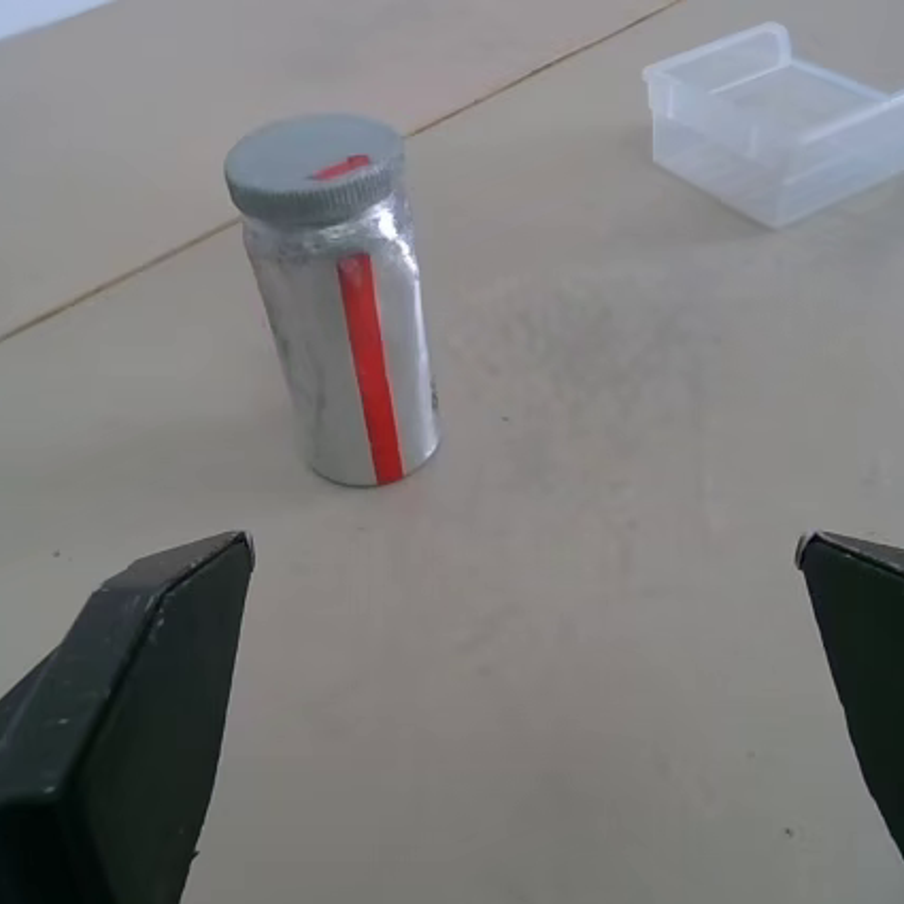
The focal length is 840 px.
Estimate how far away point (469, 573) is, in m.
0.236
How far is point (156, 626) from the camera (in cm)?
7.1
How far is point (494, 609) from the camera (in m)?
0.227
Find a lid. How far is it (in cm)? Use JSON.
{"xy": [315, 166], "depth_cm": 21.2}
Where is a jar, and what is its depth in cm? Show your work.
Location: (339, 322)
Edges: (307, 115), (356, 486)
Apparent span = sqrt((356 - 307)^2 + (486 - 115)^2) = 374 px
Real span: about 10.6 cm
Distance = focal length * real span / apparent span = 840 * 10.6 / 374 = 23.8 cm
